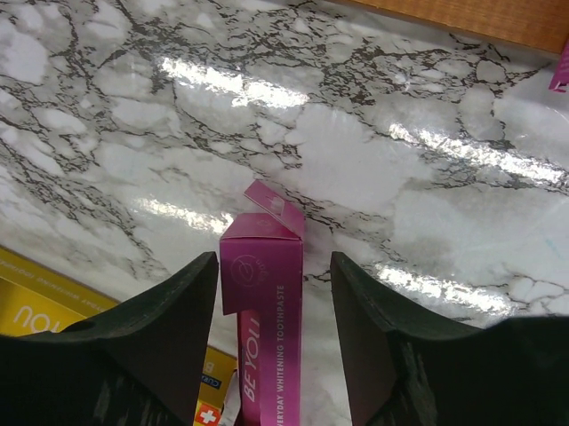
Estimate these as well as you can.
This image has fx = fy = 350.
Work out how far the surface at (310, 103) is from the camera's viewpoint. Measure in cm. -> I'd say 15.4 cm.
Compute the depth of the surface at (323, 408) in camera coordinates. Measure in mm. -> It's 193 mm away.
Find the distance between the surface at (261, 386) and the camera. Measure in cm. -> It's about 14.7 cm away.
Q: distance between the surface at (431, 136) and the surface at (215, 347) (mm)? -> Roughly 152 mm in a straight line.
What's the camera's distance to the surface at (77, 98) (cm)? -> Roughly 16.2 cm from the viewpoint.
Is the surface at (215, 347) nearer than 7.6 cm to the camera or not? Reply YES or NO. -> NO
